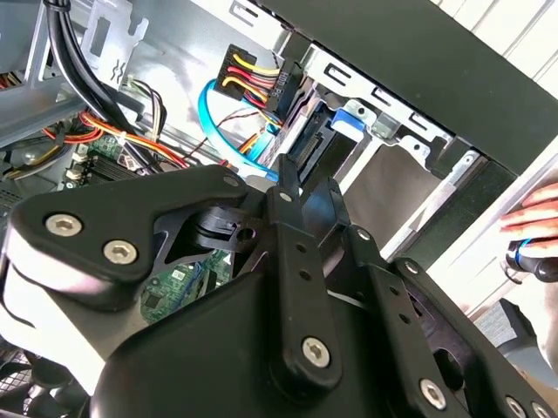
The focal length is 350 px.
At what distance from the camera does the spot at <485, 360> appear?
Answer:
0.088 m
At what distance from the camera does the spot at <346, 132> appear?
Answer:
0.170 m
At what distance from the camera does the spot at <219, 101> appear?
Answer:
0.321 m
